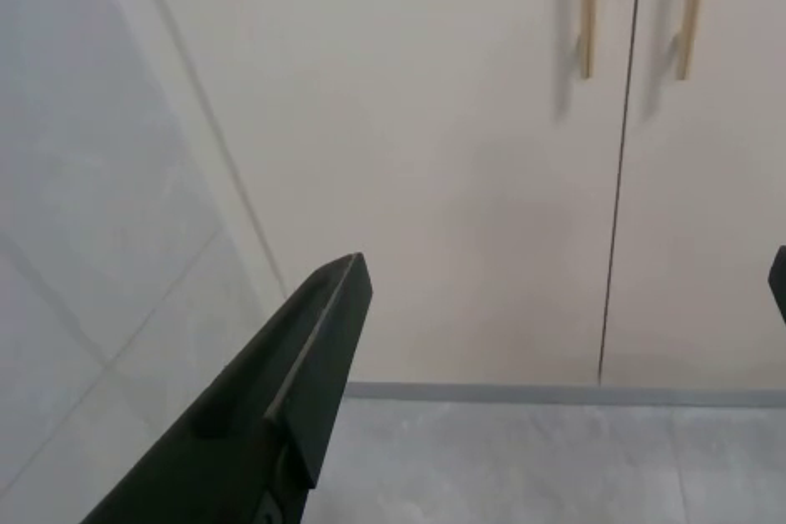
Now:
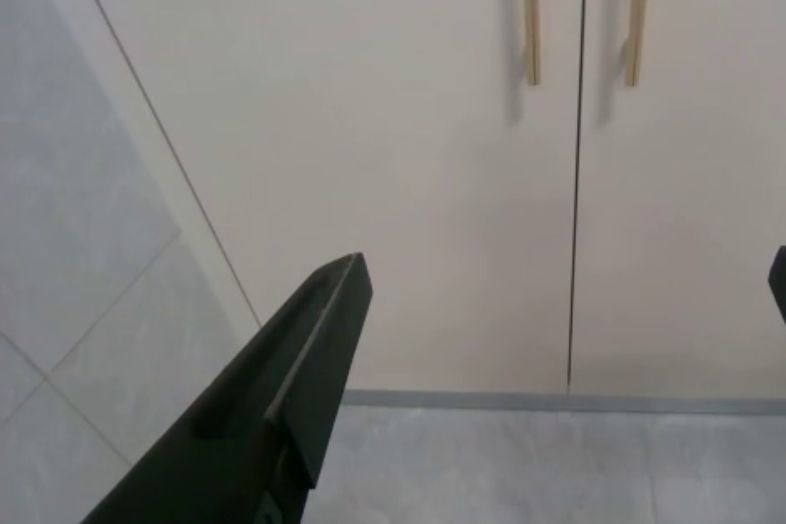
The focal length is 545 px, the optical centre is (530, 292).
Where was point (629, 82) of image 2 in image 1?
[680, 76]
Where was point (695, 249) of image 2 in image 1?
[732, 242]
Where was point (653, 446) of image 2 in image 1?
[680, 439]
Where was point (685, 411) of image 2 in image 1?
[710, 405]
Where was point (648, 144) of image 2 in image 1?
[692, 138]
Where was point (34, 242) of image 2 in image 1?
[96, 234]
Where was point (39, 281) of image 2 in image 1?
[100, 271]
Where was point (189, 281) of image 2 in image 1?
[231, 274]
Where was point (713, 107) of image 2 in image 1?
[758, 101]
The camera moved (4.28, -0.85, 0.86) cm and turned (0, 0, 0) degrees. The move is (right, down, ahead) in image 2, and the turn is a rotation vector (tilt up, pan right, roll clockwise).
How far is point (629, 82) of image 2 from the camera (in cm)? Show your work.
In image 1: (680, 76)
Lens distortion: small
Without the rotation = (680, 76) rotated by (0, 0, 0) degrees = (680, 76)
Shift in x = 680 - 629 = 51 px
Pixels from centre = 680 - 530 = 150 px
Depth = (focal length * move right - pixels from centre * move ahead) / shift = (545 * 4.28 - 150 * 0.86) / 51 = (2332.6 - 129) / 51 = 2203.6 / 51 = 43.2 cm
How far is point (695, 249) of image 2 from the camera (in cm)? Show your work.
In image 1: (732, 242)
Lens distortion: small
Without the rotation = (732, 242) rotated by (0, 0, 0) degrees = (732, 242)
Shift in x = 732 - 695 = 37 px
Pixels from centre = 732 - 530 = 202 px
Depth = (focal length * move right - pixels from centre * move ahead) / shift = (545 * 4.28 - 202 * 0.86) / 37 = (2332.6 - 173.72) / 37 = 2158.88 / 37 = 58.3 cm
